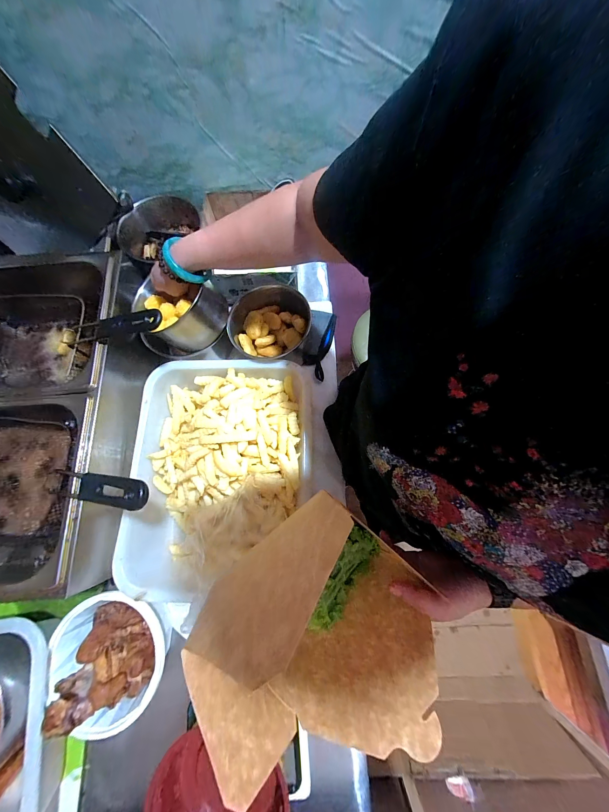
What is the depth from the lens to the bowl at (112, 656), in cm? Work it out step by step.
Edges: (102, 593), (102, 739)
True size parallel to the image plane: about 21.9 cm
Apparent size = 739 - 593 = 146 px
Focal length: about 270 px
Distance = focal length * true size / apparent size = 270 * 21.9 / 146 = 40.5 cm
